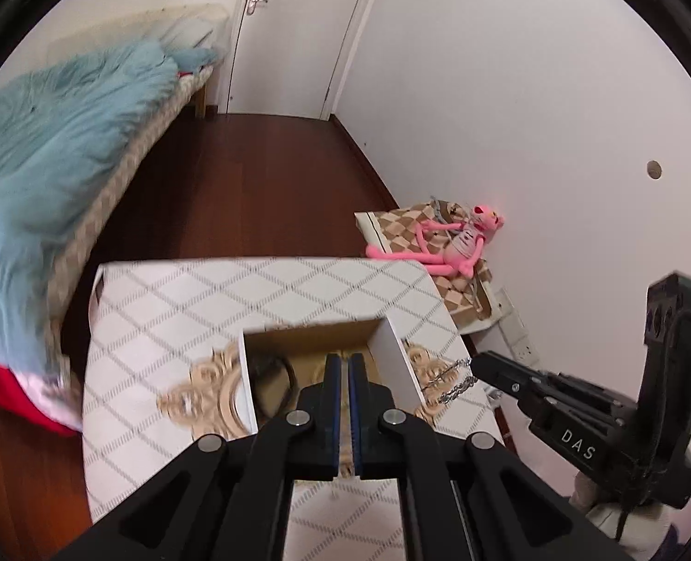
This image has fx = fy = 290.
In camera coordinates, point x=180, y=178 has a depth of 1205 mm.
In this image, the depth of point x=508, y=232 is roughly 789 mm.
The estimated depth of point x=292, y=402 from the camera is 314 mm.
